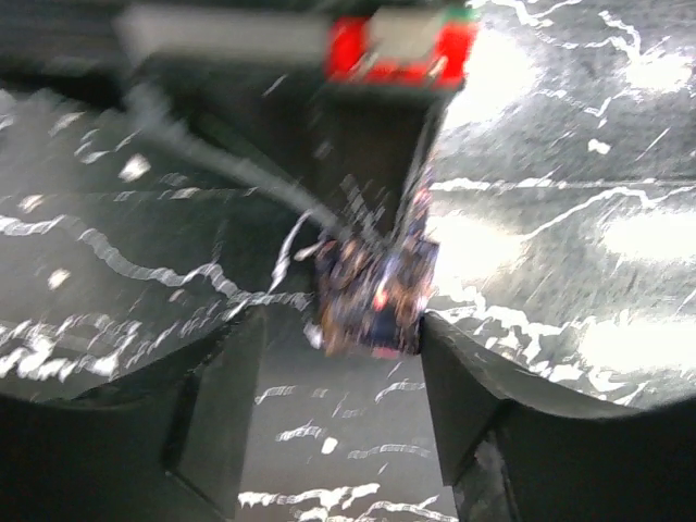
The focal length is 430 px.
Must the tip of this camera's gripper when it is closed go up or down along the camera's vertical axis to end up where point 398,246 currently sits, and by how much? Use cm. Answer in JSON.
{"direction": "up", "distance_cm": 2.5}

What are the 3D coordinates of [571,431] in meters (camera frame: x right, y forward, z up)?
(0.028, 0.053, -0.021)

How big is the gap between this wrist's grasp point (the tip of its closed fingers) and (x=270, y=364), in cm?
4.2

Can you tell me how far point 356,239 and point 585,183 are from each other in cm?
9.6

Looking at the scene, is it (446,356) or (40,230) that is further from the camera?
(40,230)

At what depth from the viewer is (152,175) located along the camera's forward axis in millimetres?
140

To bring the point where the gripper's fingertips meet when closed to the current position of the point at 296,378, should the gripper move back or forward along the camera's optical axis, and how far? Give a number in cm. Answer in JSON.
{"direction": "forward", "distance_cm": 2.4}

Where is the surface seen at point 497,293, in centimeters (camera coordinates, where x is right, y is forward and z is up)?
(6.0, 17.3, -1.1)

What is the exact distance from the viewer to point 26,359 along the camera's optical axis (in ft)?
0.509

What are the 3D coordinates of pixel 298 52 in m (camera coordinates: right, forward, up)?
(-0.007, 0.060, 0.030)

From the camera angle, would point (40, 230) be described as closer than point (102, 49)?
No

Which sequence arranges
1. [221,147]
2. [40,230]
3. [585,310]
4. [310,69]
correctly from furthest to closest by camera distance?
[585,310] → [40,230] → [221,147] → [310,69]

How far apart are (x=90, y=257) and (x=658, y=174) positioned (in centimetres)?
21.5

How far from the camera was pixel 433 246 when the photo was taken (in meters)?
0.142

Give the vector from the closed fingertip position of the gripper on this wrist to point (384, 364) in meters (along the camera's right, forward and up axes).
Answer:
(0.016, 0.028, -0.022)

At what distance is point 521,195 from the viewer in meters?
0.160

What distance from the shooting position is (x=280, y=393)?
175 mm

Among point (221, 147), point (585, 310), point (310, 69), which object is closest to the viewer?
point (310, 69)

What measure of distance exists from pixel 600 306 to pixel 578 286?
1.6 cm

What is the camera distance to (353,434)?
187 mm

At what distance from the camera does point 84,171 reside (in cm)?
13.7

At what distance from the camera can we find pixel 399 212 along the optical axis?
11.7 centimetres

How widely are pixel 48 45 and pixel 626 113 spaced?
6.93 inches

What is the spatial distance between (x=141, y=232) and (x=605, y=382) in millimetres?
209

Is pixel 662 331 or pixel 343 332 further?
pixel 662 331

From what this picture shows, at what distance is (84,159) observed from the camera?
0.136 metres

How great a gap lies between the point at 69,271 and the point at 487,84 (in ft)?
0.523
